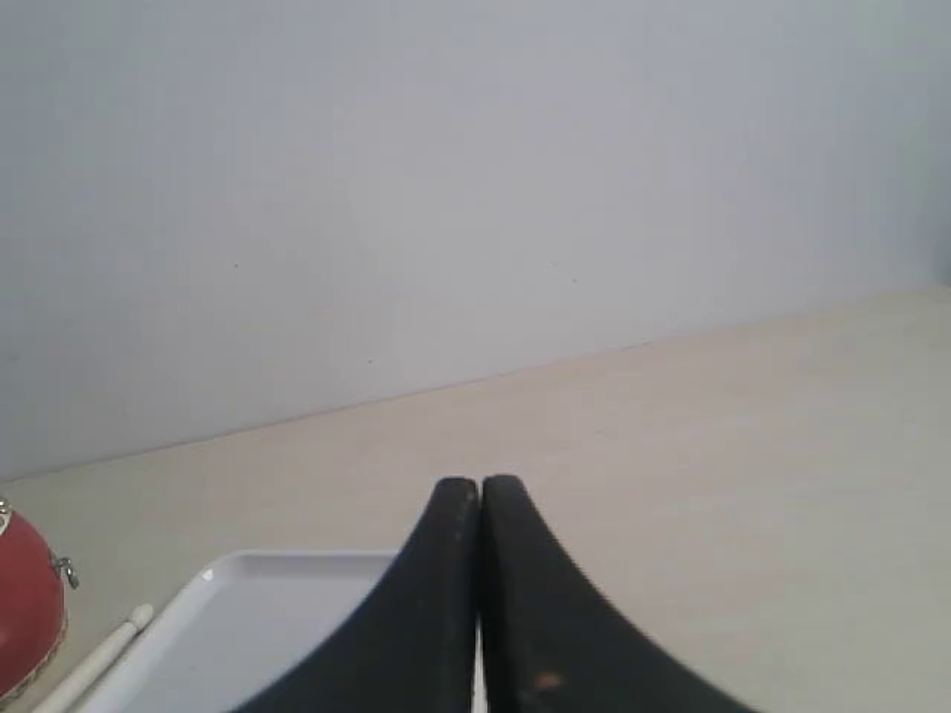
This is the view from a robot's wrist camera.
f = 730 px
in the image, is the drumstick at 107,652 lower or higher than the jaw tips The drumstick at 107,652 is lower in the image.
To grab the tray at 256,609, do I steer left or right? That's left.
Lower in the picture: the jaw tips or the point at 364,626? The point at 364,626 is lower in the picture.
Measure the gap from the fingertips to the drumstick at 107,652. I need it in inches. Estimated at 17.1 in.
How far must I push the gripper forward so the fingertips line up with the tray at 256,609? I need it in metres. Roughly 0.268 m ahead of the tips.
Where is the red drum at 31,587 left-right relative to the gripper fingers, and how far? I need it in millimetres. About 269 mm left, I think.
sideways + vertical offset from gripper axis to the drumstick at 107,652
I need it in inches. The gripper should go 8.7 in left and 10.6 in down.
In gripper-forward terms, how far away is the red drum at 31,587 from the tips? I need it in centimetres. Around 27.1 cm to go.
